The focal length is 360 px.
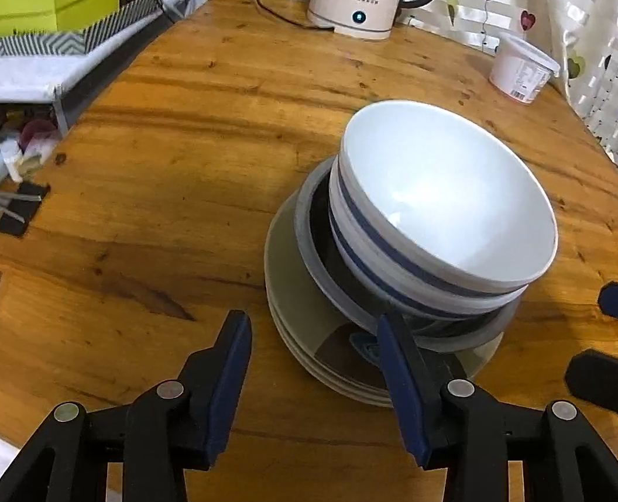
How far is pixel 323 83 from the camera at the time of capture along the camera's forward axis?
1.211 feet

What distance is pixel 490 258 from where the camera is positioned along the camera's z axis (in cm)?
17.0

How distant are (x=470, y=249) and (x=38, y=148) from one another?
2.353ft

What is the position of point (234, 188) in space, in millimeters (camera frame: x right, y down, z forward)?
(-54, -45, 255)

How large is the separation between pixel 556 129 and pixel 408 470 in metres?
0.56

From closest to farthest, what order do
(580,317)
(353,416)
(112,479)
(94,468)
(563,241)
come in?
(94,468) < (112,479) < (353,416) < (580,317) < (563,241)

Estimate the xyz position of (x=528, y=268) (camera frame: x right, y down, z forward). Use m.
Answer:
(0.094, 0.009, 0.133)

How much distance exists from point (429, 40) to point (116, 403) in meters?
0.71

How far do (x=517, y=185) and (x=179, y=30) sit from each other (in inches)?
18.53

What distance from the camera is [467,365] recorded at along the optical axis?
169mm

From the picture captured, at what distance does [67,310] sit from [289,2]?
646 mm

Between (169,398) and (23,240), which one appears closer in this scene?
(169,398)

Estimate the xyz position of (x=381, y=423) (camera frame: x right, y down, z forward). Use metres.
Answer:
(0.039, 0.094, 0.177)

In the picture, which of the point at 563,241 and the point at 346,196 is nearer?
the point at 346,196

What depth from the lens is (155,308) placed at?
0.19 meters

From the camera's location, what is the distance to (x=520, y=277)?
0.421 ft

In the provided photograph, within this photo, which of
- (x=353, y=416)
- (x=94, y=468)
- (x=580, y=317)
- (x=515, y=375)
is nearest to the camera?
(x=94, y=468)

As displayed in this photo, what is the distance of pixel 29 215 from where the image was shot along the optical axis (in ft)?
0.67

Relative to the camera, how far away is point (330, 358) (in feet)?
0.53

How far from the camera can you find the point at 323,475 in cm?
15.6

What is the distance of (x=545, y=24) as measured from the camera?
54.0 centimetres

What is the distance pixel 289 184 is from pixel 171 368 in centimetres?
15.7

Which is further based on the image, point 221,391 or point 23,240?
point 23,240
